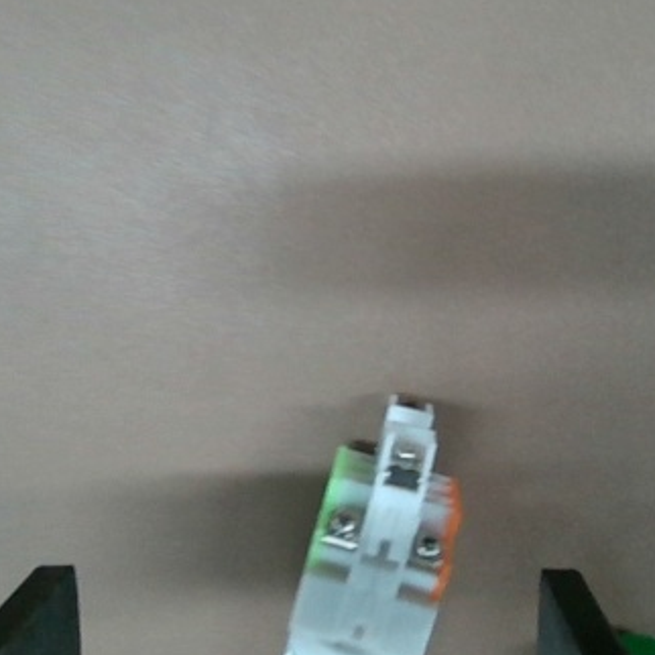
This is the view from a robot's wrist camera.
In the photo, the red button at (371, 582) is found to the right of the gripper.
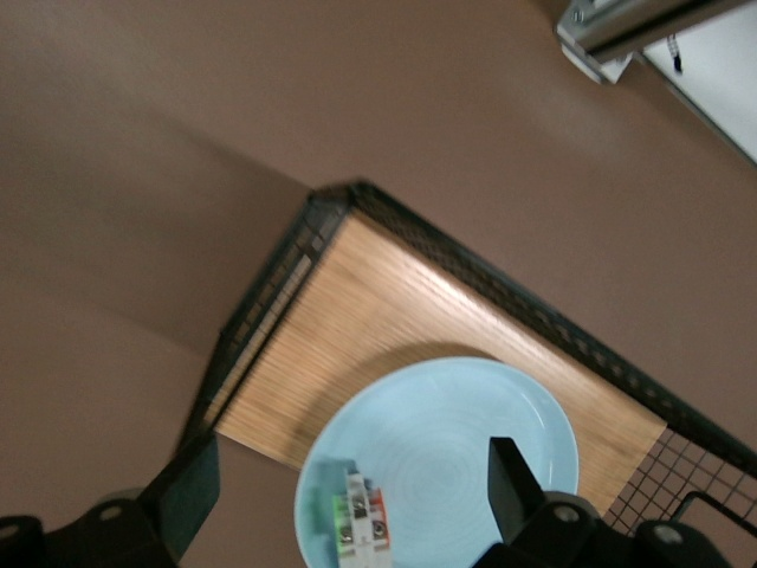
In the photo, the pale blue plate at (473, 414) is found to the right of the gripper.
